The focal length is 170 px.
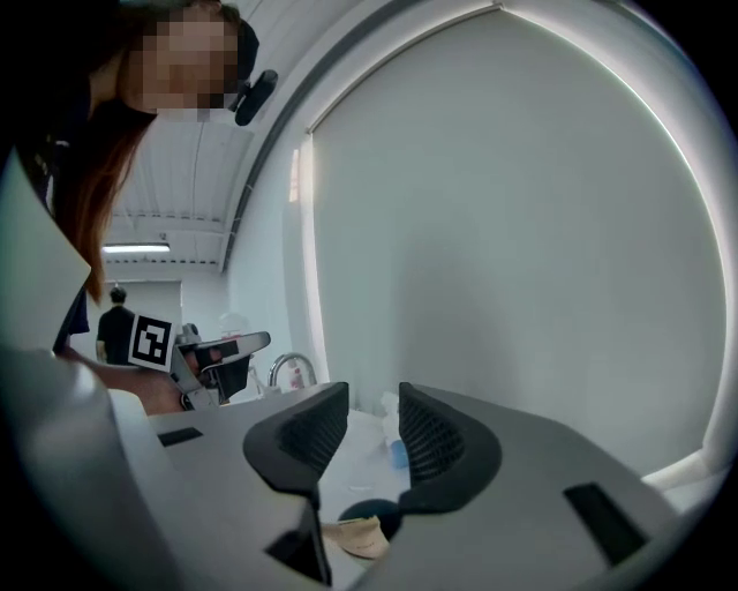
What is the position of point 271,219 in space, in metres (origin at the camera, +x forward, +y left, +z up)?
(1.019, 0.669, 0.526)

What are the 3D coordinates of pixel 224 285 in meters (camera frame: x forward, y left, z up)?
(3.493, 3.568, 0.308)

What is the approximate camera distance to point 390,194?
0.58 m

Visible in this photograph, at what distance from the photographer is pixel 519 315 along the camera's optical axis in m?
0.34

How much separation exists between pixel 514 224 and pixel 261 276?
1.41 m

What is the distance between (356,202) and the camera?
0.70 meters

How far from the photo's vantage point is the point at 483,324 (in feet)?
1.30

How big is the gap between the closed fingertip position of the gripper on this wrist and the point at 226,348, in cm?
19.6

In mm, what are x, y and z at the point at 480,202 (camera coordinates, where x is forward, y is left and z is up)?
(390, -292, 257)

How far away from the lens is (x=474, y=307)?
41.2 centimetres

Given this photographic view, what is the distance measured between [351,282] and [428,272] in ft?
1.10

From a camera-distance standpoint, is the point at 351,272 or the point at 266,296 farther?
the point at 266,296

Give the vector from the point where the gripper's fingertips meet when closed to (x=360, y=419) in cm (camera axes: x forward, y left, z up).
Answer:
(34.4, 2.6, -30.2)

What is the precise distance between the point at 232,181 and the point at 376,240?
7.746 ft

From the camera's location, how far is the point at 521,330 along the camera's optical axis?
1.101 ft

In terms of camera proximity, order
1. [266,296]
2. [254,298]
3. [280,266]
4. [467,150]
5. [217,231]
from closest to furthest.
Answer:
[467,150]
[280,266]
[266,296]
[254,298]
[217,231]

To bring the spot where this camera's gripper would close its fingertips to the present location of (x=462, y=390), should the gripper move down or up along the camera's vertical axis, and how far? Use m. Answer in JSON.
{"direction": "down", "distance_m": 0.206}

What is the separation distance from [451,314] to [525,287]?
199 millimetres

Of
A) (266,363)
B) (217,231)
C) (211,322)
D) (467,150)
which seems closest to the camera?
(467,150)

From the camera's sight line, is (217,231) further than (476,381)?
Yes

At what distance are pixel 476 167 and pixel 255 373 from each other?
2.12 metres

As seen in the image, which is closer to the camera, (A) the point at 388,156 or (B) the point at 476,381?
(B) the point at 476,381

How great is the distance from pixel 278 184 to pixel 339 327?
1061 mm

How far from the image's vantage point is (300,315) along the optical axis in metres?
0.82

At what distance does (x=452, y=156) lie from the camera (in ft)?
1.39

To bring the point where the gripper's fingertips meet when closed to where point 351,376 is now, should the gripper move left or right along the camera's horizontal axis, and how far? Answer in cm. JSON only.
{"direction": "left", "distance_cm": 8.2}

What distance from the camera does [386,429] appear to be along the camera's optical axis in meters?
0.31
